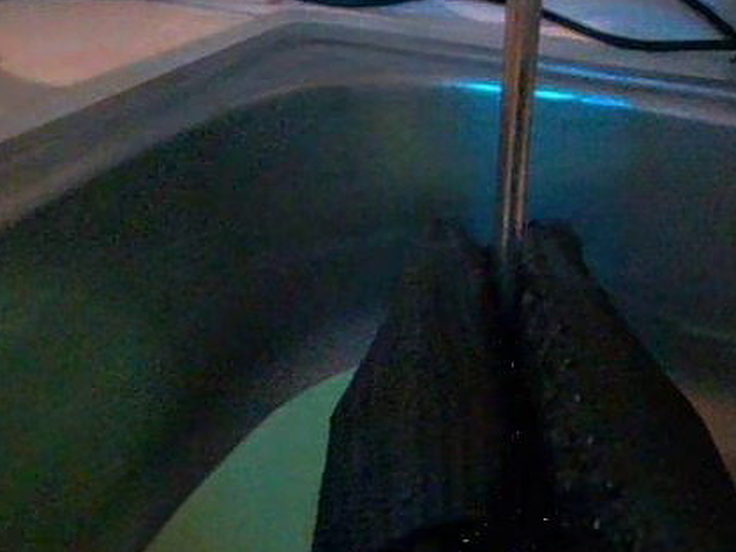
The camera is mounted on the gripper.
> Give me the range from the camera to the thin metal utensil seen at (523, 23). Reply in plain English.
In this image, the depth of the thin metal utensil seen at (523, 23) is roughly 8.1 cm.
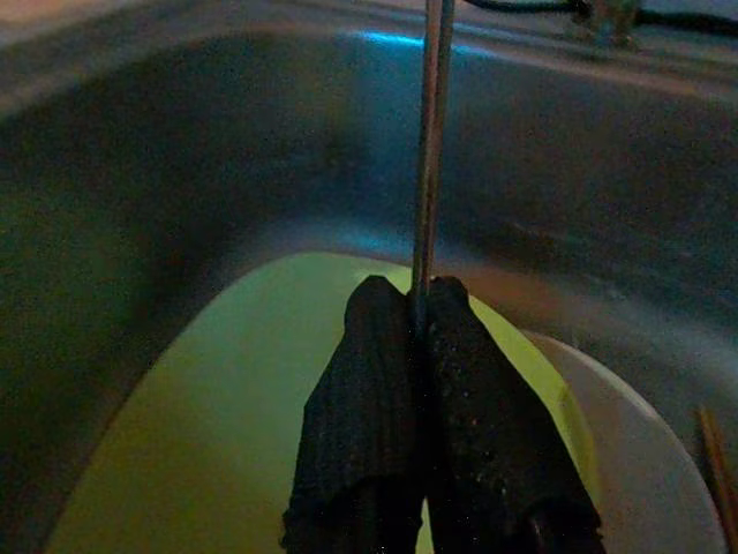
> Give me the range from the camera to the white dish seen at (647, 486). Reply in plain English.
In this image, the depth of the white dish seen at (647, 486) is roughly 21.1 cm.
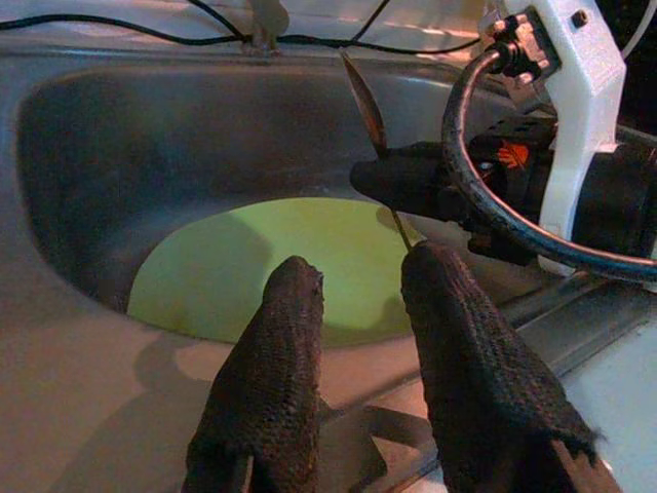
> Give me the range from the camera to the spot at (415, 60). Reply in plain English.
In this image, the depth of the spot at (415, 60) is roughly 56.4 cm.
